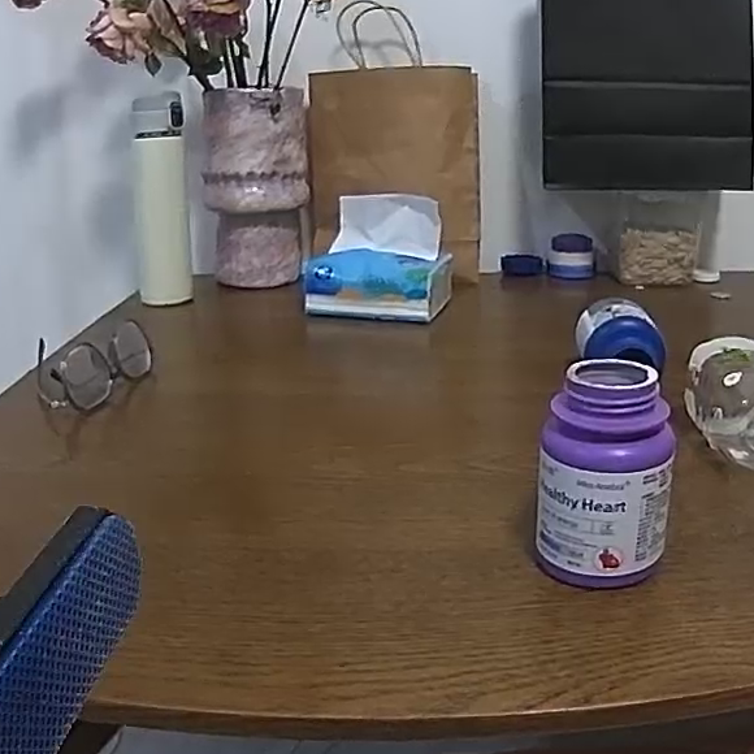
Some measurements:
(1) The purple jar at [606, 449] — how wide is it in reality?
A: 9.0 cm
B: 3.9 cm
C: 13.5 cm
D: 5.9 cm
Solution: D
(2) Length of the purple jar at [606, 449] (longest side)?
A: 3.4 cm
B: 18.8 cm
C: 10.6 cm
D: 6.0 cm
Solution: C
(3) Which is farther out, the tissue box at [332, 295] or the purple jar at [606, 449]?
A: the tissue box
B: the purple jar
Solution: A
